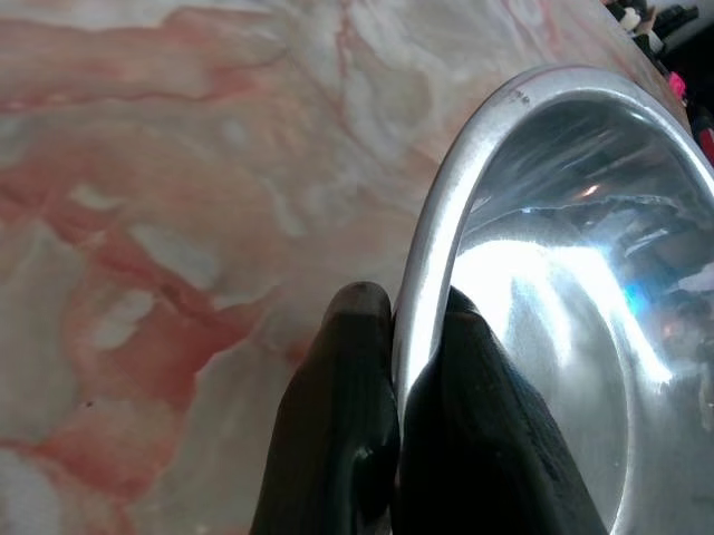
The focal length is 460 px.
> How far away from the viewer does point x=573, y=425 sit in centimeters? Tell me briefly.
Point x=573, y=425 is at a depth of 15 cm.
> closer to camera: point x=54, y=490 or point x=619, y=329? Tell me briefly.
Of point x=619, y=329 and point x=54, y=490, the one nearer the lens is point x=54, y=490.
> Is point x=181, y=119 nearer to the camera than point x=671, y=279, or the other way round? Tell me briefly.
Between point x=671, y=279 and point x=181, y=119, the one more in the foreground is point x=671, y=279.
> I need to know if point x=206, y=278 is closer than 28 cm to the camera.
yep
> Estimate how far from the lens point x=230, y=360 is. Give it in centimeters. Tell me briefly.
In this image, the depth of point x=230, y=360 is roughly 17 cm.
